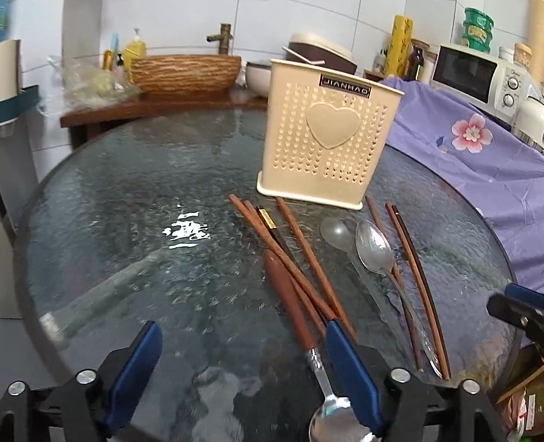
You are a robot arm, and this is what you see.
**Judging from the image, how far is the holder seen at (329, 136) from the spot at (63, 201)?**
~31.6 cm

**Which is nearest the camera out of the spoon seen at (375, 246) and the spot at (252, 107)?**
the spoon seen at (375, 246)

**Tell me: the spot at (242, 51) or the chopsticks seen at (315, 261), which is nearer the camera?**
the chopsticks seen at (315, 261)

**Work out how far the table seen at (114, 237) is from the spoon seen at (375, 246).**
~24.2 cm

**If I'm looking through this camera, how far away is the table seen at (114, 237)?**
~21.9 cm

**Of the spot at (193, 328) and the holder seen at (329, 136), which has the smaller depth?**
the spot at (193, 328)

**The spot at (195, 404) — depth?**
~12.0 cm

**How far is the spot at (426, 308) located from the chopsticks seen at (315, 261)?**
~11.3 cm

